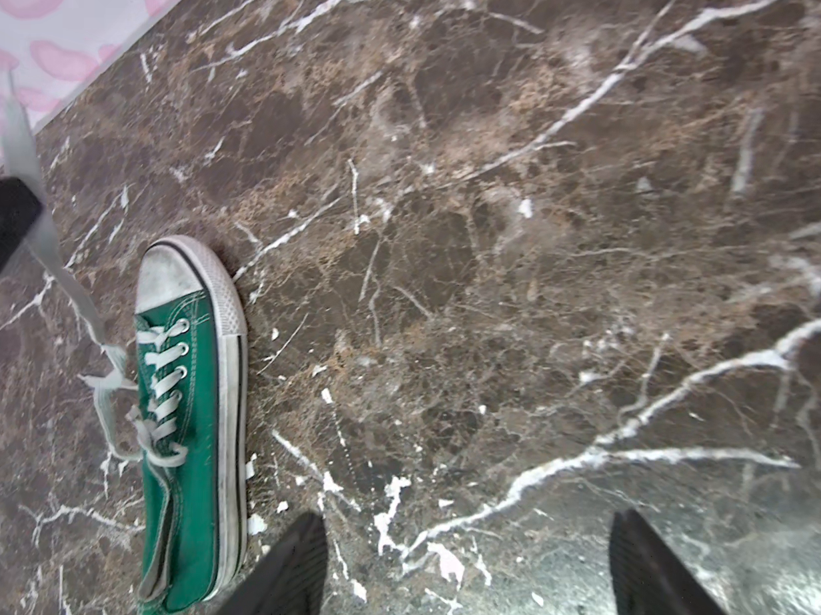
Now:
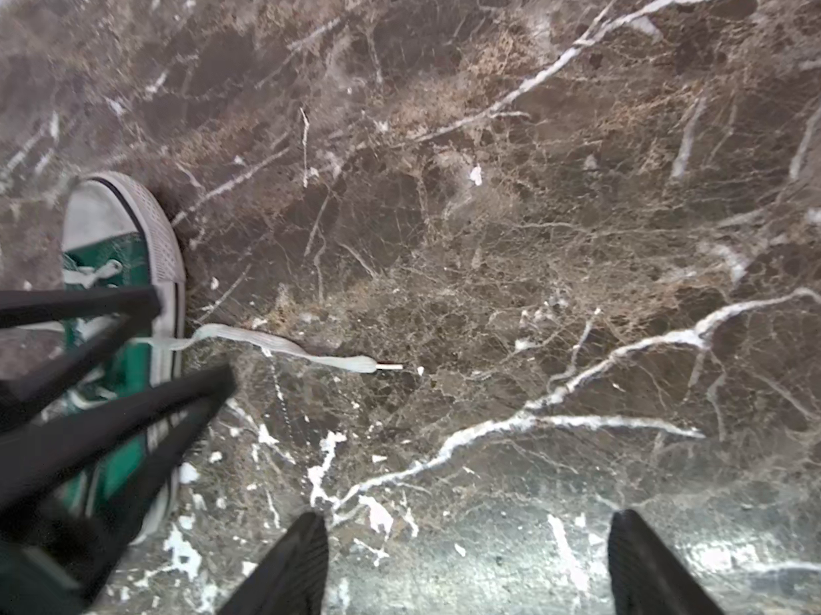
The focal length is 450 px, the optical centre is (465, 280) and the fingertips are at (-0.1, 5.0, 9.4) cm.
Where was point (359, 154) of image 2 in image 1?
[407, 197]
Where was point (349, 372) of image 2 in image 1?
[410, 415]
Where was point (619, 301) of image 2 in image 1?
[689, 324]
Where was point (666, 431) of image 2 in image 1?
[755, 461]
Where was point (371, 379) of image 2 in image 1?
[433, 421]
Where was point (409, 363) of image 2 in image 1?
[470, 402]
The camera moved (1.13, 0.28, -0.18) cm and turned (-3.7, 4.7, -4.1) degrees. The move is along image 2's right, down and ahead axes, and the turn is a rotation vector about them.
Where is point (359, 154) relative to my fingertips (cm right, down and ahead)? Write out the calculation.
Same point in image 1: (407, 197)
Lens distortion: small
Corrected for the turn = (407, 197) rotated by (3.7, -4.7, 4.1) degrees = (375, 160)
Disparity in x = 375 - 359 = 16 px
Pixels from centre = 375 - 465 = -90 px
Depth = (focal length · move right - pixels from centre · move ahead) / disparity = (450 · 1.13 - (-90) · (-0.18)) / 16 = (508.5 - 16.2) / 16 = 492.3 / 16 = 30.8 cm
Right of the camera ≈ -7.3 cm
Down from the camera ≈ -8.1 cm
Offset = (right, down, depth) - fingertips = (-7.3, -8.1, 30.8) - (-0.1, 5.0, 9.4) = (-7.2, -13.1, 21.4) cm
Would closing now pinch that exact spot? no
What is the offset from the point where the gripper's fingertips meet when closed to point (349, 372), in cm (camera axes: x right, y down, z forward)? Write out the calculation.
Same point in image 1: (410, 415)
Lens distortion: small
Corrected for the turn = (410, 415) rotated by (3.7, -4.7, 4.1) degrees = (365, 380)
Disparity in x = 365 - 349 = 16 px
Pixels from centre = 365 - 465 = -100 px
Depth = (focal length · move right - pixels from centre · move ahead) / disparity = (450 · 1.13 - (-100) · (-0.18)) / 16 = (508.5 - 18) / 16 = 490.5 / 16 = 30.7 cm
Right of the camera ≈ -7.9 cm
Down from the camera ≈ 5.9 cm
Offset = (right, down, depth) - fingertips = (-7.9, 5.9, 30.7) - (-0.1, 5.0, 9.4) = (-7.8, 0.9, 21.3) cm
Would closing now pinch that exact spot? no
